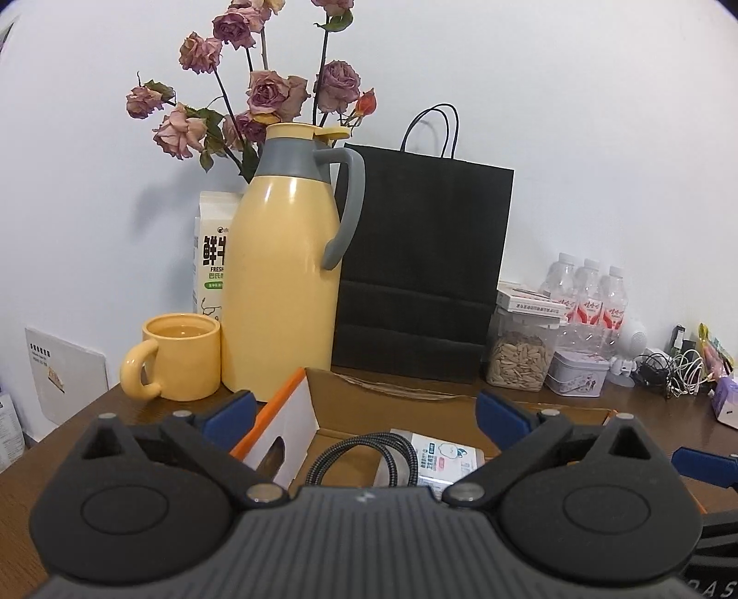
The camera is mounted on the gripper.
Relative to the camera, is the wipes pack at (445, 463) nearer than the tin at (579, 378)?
Yes.

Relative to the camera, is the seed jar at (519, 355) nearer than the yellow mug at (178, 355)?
No.

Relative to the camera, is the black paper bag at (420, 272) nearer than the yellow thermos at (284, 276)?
No.

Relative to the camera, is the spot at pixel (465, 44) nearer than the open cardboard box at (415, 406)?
No.

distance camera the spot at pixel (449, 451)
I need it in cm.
The depth is 25.7 cm.

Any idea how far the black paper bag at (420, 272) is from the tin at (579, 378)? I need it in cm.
About 31.9 cm, straight-line.

